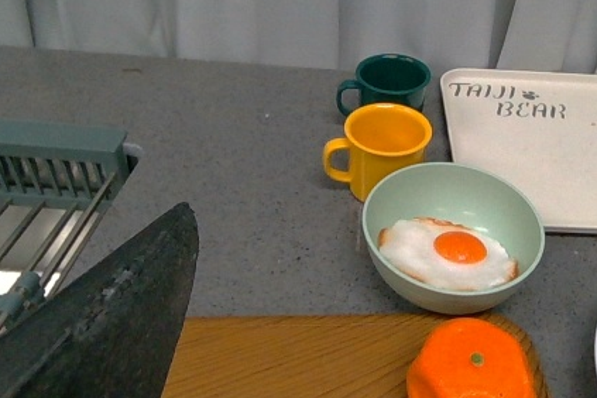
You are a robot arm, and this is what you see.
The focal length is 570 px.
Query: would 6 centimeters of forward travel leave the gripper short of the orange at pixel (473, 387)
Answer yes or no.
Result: yes
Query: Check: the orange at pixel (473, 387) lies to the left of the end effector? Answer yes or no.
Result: no
